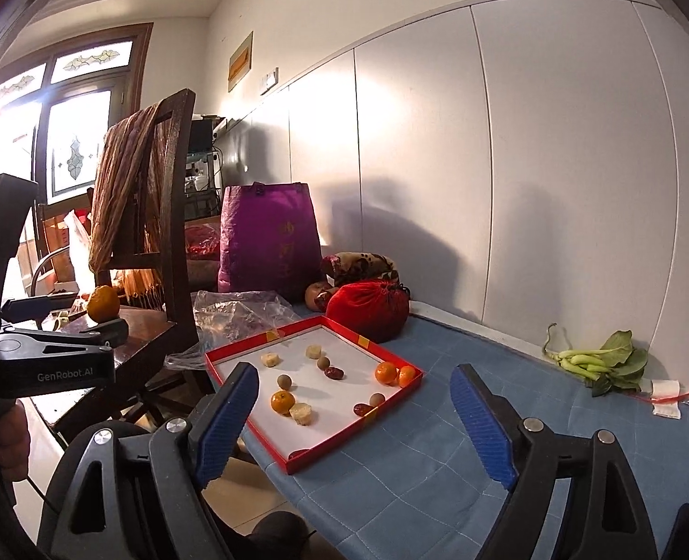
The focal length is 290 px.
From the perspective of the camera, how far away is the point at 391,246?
0.754 metres

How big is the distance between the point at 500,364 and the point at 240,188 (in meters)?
0.654

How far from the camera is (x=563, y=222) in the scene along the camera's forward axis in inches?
15.71

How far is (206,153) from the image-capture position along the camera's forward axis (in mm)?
1280

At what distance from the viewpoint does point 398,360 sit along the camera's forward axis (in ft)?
1.507

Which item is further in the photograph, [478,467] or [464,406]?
[478,467]

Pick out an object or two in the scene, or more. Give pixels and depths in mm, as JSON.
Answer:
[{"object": "red-rimmed tray", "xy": [330, 412], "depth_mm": 370}, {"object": "purple bag", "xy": [268, 239], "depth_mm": 657}, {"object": "blue quilted counter", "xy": [461, 440], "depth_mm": 307}, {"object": "red drawstring pouch", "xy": [368, 311], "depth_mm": 552}]

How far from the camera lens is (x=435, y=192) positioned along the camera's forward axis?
60.7cm

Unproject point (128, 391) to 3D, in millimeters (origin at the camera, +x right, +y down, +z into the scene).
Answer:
(-357, 180, 345)

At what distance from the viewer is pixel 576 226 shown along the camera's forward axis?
14.94 inches

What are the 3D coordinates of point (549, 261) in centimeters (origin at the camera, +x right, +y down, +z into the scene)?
(38.3, -3.8, 43.6)

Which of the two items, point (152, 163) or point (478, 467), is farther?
point (152, 163)

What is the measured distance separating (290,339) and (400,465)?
0.335 meters

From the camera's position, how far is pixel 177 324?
487mm

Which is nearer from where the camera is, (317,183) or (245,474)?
(245,474)

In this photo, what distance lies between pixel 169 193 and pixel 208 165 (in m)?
1.142

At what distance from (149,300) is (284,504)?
653 mm

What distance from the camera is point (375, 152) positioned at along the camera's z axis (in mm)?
719
